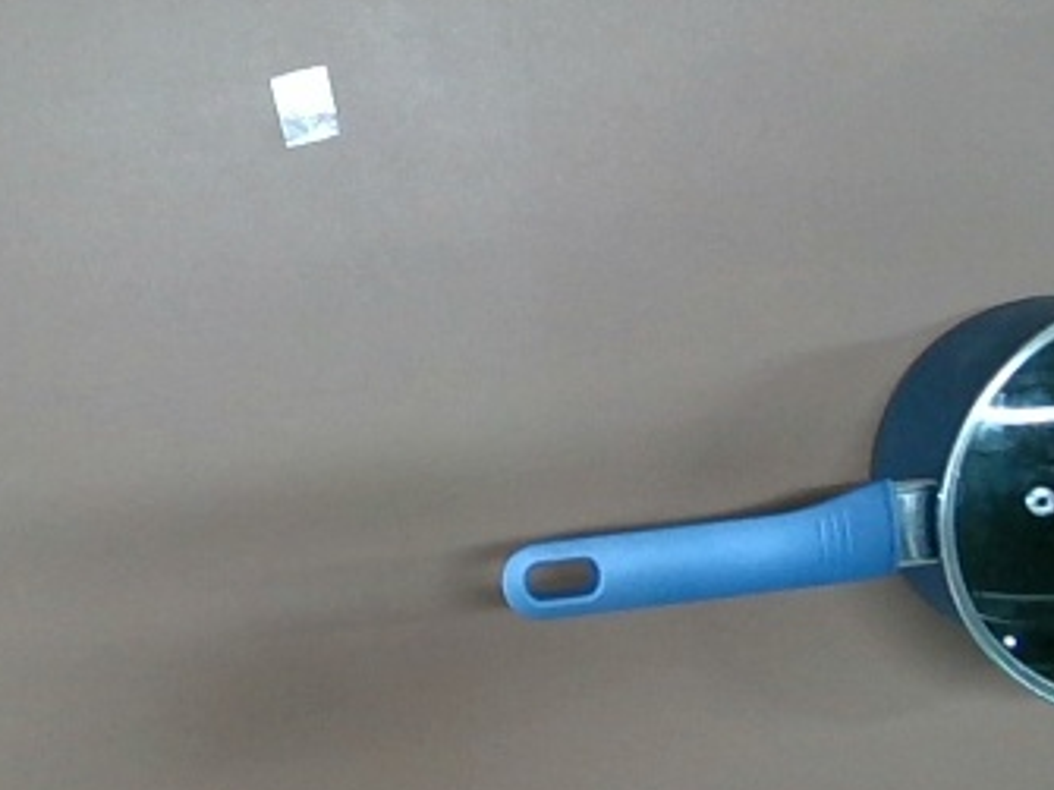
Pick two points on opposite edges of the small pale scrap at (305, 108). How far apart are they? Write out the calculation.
Real span ≈ 3.2 cm
Edge pixels: (296, 69), (314, 142)
Span in pixels = sqrt((314 - 296)^2 + (142 - 69)^2) = 75 px
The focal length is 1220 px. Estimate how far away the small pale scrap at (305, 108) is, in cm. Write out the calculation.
Depth = focal length * real span / span in pixels = 1220 * 3.2 / 75 = 52.1 cm
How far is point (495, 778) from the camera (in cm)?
57.0
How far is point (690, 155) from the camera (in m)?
0.537
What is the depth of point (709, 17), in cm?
52.9
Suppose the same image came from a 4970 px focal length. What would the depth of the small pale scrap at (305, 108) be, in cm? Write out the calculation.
Depth = focal length * real span / span in pixels = 4970 * 3.2 / 75 = 212.1 cm
